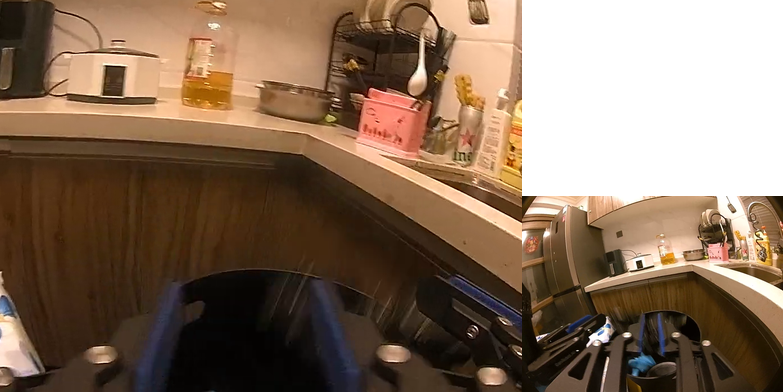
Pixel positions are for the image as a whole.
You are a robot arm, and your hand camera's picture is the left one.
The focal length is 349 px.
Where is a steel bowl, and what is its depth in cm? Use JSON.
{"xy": [295, 101], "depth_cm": 105.3}
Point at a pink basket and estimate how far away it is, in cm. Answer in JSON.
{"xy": [393, 123], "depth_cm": 70.6}
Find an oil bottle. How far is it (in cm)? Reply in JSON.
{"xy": [208, 61], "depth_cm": 94.9}
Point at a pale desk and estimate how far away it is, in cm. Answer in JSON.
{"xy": [112, 120], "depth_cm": 62.5}
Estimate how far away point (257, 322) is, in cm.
33.3
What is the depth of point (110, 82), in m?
0.801
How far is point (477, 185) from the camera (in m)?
0.747
